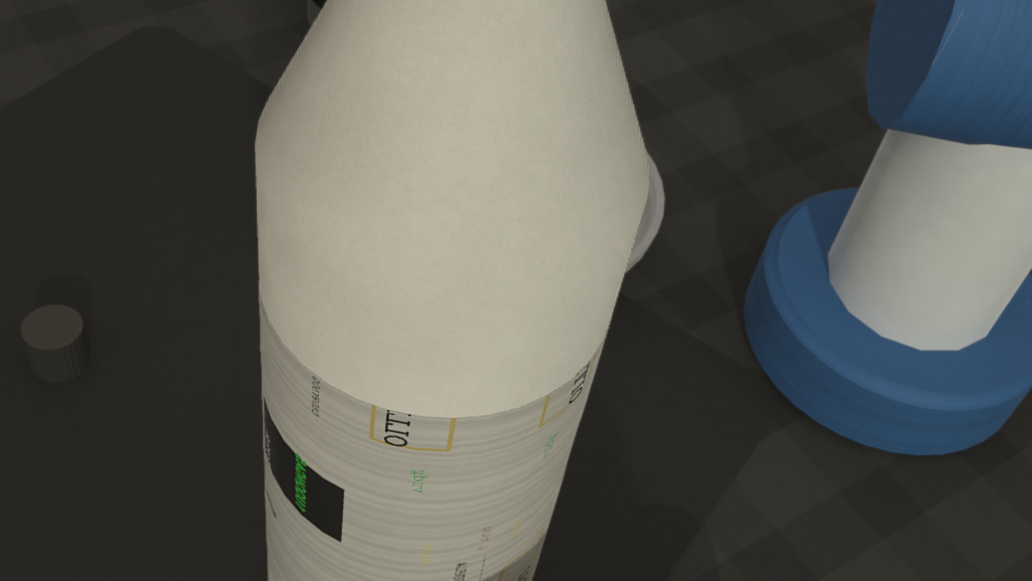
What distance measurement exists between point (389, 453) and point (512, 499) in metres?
0.04

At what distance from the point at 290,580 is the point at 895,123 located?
0.699 feet

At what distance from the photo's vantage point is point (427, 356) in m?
0.22

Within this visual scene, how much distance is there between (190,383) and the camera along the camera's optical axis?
1.368 feet

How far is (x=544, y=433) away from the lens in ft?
0.85

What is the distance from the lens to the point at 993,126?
13.57 inches

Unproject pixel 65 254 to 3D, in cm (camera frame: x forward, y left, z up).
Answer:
(44.7, 16.4, 1.3)

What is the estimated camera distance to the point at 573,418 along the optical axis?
0.879 feet

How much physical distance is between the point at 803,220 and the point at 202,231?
8.91 inches

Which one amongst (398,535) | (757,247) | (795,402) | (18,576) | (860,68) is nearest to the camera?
(398,535)

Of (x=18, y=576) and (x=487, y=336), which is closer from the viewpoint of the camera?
(x=487, y=336)

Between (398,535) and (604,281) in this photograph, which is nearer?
(604,281)

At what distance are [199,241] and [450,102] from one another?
284mm

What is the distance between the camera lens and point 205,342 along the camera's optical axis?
429mm

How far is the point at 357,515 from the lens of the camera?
10.62 inches

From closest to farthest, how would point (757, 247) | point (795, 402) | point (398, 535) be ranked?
point (398, 535) < point (795, 402) < point (757, 247)

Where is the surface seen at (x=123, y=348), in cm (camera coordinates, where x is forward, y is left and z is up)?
(42.3, 13.5, -2.0)

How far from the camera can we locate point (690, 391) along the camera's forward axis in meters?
0.44

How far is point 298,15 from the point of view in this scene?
558 mm

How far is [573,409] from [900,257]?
0.18 m

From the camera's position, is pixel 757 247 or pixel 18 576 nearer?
pixel 18 576

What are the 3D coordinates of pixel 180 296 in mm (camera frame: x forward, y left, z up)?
(441, 121, -2)

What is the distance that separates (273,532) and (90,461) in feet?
0.36
